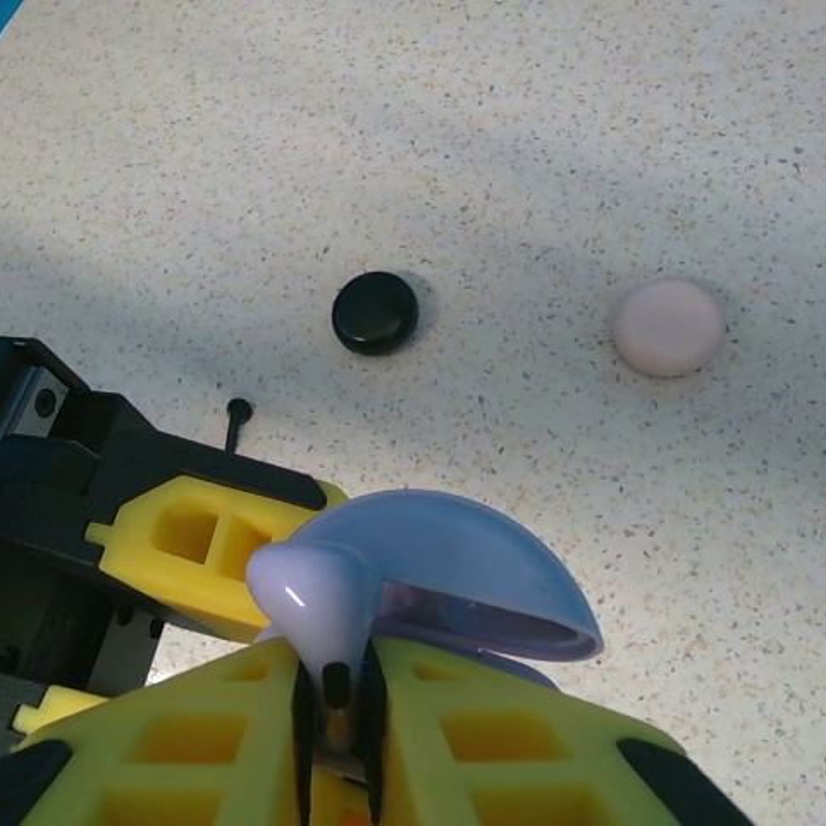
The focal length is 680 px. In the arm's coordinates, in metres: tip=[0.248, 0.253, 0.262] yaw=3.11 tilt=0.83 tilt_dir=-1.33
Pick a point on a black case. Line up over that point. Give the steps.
Black case: at (377, 314)
Going straight down, the gripper lands at: (339, 670)
Offset right in the picture ≈ -0.043 m, after correcting for the viewing angle (in raw pixels, the point is right of the landing spot)
Offset up in the picture ≈ 0.178 m
Picture right, in the arm's axes = (cos(yaw), sin(yaw)) = (cos(3.11), sin(3.11)) = (-1.000, 0.032)
Picture up, in the arm's axes = (-sin(yaw), cos(yaw)) = (-0.032, -1.000)
Move = offset right · picture right + offset up · picture up = -0.043 · (-1.000, 0.032) + 0.178 · (-0.032, -1.000) = (0.037, -0.179) m
Goal = tip + move = (0.248, 0.253) + (0.037, -0.179) = (0.285, 0.074) m
Distance to move = √(0.037² + (-0.179)²) = 0.183 m
Lined up to begin with (within 0.02 m)? 0.183 ≥ 0.02, so no
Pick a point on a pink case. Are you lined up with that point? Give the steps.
Pink case: at (670, 329)
Going straight down, the gripper lands at: (339, 670)
Offset right in the picture ≈ 0.100 m
Offset up in the picture ≈ 0.147 m
Picture right, in the arm's axes = (cos(yaw), sin(yaw)) = (cos(3.11), sin(3.11)) = (-1.000, 0.032)
Picture up, in the arm's axes = (-sin(yaw), cos(yaw)) = (-0.032, -1.000)
Move = offset right · picture right + offset up · picture up = 0.100 · (-1.000, 0.032) + 0.147 · (-0.032, -1.000) = (-0.105, -0.144) m
Goal = tip + move = (0.248, 0.253) + (-0.105, -0.144) = (0.143, 0.109) m
Distance to move = √((-0.105)² + (-0.144)²) = 0.178 m
Lined up (within 0.02 m)? 0.178 ≥ 0.02, so no
